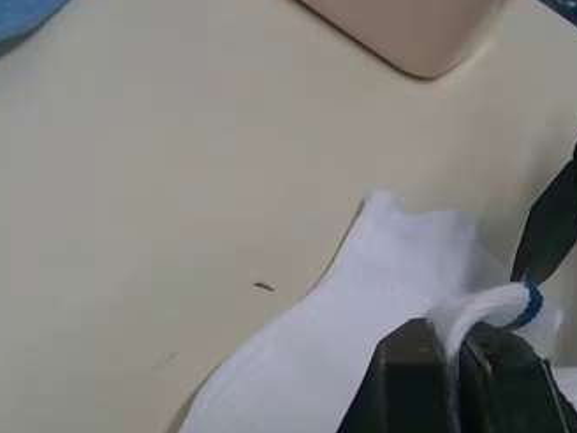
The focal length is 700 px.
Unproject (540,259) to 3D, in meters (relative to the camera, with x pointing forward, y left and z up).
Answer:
(0.255, -0.096, -0.016)

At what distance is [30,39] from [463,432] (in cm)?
28.1

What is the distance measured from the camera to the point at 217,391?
0.681 ft

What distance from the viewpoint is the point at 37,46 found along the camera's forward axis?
304 millimetres

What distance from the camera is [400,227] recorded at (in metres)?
0.30

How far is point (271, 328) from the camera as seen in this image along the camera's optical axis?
0.765 ft

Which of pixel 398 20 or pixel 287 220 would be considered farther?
pixel 398 20

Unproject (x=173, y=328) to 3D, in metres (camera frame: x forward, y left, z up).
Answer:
(0.225, 0.036, -0.036)

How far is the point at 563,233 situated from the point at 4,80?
0.22 meters

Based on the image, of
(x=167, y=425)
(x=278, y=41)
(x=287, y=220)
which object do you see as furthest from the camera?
(x=278, y=41)

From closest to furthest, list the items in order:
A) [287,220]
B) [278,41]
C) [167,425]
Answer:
[167,425] → [287,220] → [278,41]

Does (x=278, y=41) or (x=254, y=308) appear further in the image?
(x=278, y=41)

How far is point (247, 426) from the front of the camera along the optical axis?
0.662 feet

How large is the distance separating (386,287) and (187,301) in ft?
0.25

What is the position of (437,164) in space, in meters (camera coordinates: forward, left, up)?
(0.355, -0.077, 0.026)

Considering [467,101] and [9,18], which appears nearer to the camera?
[9,18]

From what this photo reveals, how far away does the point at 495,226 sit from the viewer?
0.33 metres

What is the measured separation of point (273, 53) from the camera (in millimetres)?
377

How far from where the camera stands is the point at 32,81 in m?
0.29

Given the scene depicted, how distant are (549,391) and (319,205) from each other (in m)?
0.23

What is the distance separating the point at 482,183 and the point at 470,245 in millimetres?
66

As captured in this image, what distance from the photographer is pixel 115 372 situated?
8.15 inches

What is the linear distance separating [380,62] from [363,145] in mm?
92
